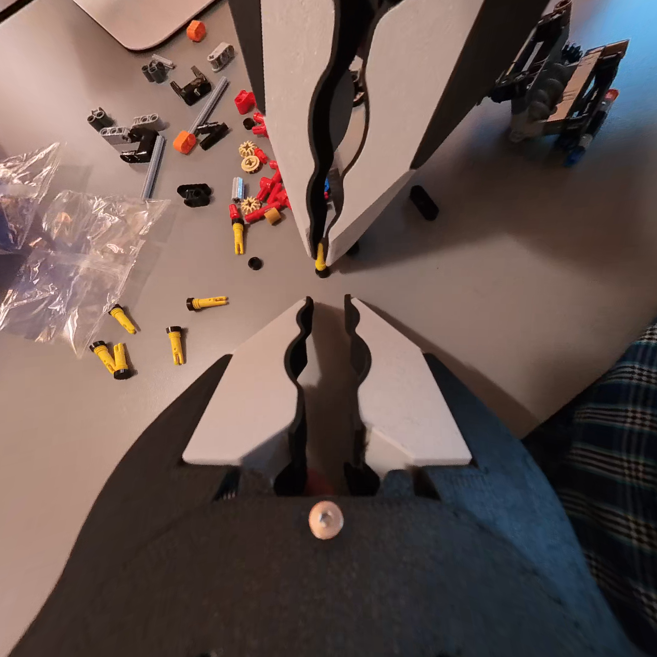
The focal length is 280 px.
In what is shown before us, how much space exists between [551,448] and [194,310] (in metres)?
0.20

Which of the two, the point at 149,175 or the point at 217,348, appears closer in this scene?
the point at 217,348

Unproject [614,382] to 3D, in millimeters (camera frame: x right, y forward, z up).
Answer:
(124, 119, -23)

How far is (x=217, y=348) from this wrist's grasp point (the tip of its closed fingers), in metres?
0.07

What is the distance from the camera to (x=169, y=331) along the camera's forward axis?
159mm

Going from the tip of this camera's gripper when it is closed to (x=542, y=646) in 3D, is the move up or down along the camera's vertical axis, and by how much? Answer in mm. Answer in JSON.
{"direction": "down", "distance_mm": 58}

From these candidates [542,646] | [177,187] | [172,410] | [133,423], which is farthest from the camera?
[177,187]

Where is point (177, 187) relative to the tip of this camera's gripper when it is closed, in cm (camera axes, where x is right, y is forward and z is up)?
(-10.7, 4.4, 8.5)

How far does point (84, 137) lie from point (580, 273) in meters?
0.36

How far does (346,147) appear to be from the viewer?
0.596 ft

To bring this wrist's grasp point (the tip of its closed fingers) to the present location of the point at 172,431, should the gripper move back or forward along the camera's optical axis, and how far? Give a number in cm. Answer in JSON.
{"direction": "back", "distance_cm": 8.3}

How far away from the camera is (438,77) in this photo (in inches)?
3.14

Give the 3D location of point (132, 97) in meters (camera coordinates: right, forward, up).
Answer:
(-0.162, 0.227, 0.190)

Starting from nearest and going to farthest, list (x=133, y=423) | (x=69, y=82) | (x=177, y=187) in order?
(x=133, y=423) < (x=177, y=187) < (x=69, y=82)

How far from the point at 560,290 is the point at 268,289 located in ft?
0.51

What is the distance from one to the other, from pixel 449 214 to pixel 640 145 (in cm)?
10.7

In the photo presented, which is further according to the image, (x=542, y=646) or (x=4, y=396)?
(x=4, y=396)

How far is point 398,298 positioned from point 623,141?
153 millimetres

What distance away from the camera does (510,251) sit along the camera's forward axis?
0.485ft

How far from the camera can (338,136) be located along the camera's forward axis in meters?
0.14

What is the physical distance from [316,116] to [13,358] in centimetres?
23.6

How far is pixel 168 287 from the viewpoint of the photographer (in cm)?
17.5

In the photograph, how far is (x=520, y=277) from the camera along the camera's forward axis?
144 mm

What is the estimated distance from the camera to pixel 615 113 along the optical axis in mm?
158

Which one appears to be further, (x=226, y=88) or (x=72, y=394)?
(x=226, y=88)

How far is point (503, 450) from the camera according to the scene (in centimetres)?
6.5

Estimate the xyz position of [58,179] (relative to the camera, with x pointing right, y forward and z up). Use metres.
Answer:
(-0.211, 0.215, 0.117)
